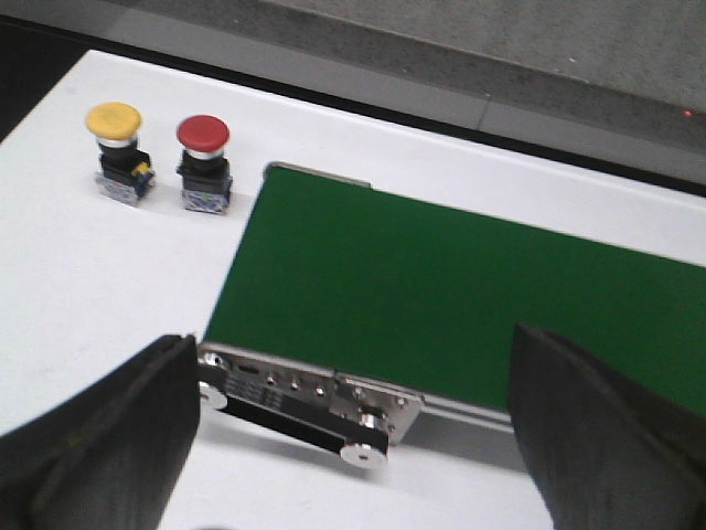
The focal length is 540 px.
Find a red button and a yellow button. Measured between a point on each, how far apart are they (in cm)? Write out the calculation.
Red button: at (202, 133), depth ≈ 40.7 cm
Yellow button: at (114, 120), depth ≈ 40.0 cm
Difference in the image plane ≈ 6.3 cm
Depth difference = 40.7 - 40.0 = 0.7 cm
Straight-line distance = √(difference in the image plane² + depth difference²) = √(6.3² + 0.7²) = 6.3 cm
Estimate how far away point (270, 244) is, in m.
0.356
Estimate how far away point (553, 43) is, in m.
0.538
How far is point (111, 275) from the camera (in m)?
0.402
